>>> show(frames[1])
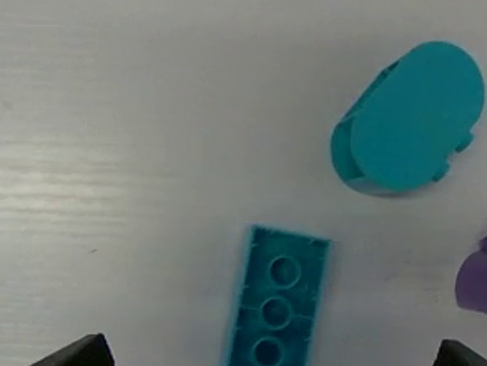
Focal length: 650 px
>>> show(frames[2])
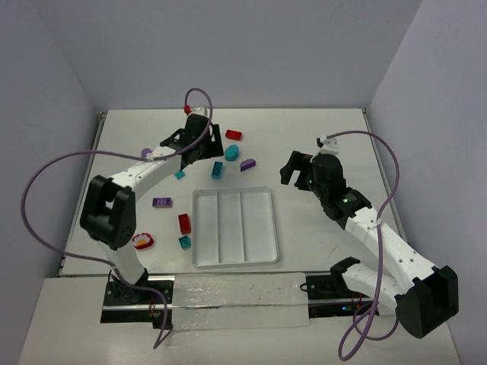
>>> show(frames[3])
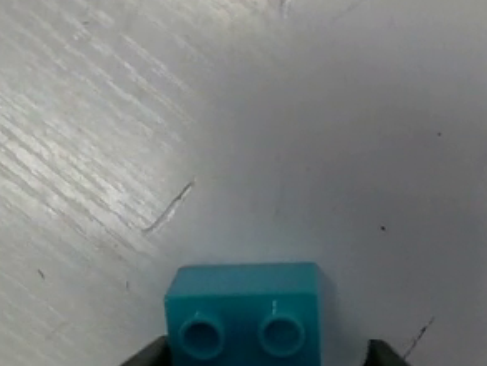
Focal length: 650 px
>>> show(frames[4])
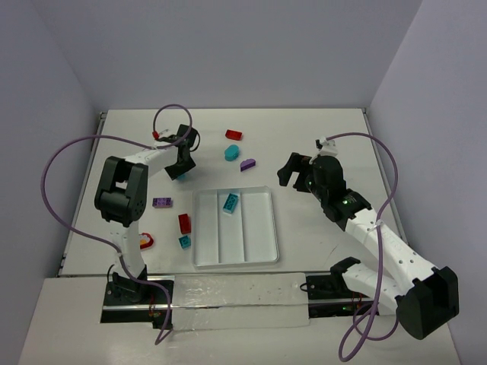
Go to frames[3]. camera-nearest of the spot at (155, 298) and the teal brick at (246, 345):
teal brick at (246, 345)
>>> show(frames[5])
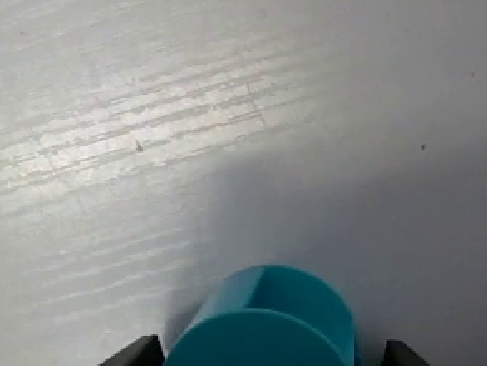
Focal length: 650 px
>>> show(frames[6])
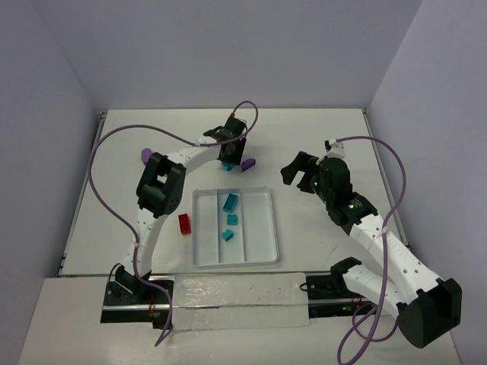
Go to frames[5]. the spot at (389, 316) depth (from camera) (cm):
14.2
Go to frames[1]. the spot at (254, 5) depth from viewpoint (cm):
27.2
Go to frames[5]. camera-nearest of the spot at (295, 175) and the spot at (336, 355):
spot at (336, 355)
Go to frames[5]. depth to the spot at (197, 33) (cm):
14.1
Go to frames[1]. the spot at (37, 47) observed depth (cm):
26.1
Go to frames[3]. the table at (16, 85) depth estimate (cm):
14.5
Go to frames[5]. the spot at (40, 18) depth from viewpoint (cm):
14.7
